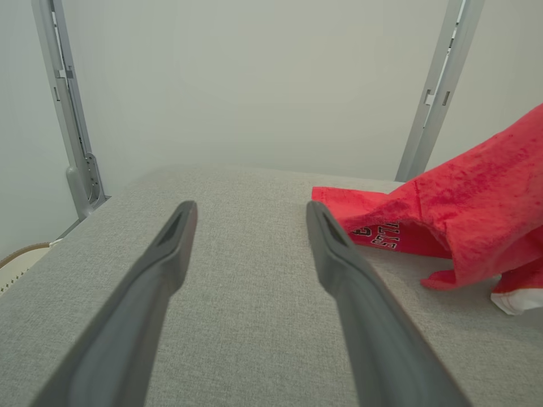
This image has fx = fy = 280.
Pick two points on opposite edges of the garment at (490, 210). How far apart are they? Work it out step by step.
Real span: about 14.4 cm
Opposite edges: (465, 152), (531, 307)
Span in pixels = sqrt((531 - 465)^2 + (307 - 152)^2) = 168 px
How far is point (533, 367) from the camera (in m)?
0.20
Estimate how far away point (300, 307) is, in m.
0.25
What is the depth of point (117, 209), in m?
0.41
